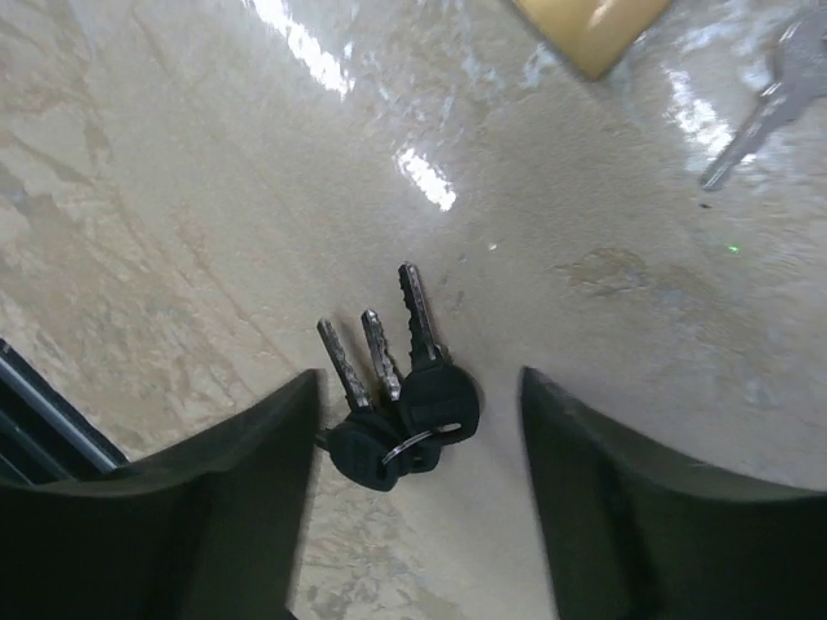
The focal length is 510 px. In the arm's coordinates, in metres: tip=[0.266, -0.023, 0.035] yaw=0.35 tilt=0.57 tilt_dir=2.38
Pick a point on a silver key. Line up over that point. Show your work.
Silver key: pixel (799, 84)
Spot straight below the gripper: (437, 348)
Error right in the picture ≈ 0.087 m
Error up in the picture ≈ 0.080 m
Picture right, in the arm's axes = (cos(yaw), sin(yaw)) = (cos(0.35), sin(0.35)) = (0.939, 0.343)
Picture up, in the arm's axes = (-sin(yaw), cos(yaw)) = (-0.343, 0.939)
Move = error right × picture right + error up × picture up = 0.087 × (0.939, 0.343) + 0.080 × (-0.343, 0.939) = (0.054, 0.105) m
Goal = tip + move = (0.266, -0.023) + (0.054, 0.105) = (0.320, 0.082) m
Distance to move = √(0.054² + 0.105²) = 0.118 m
Lined up already (within 0.02 m)? 0.118 ≥ 0.02, so no
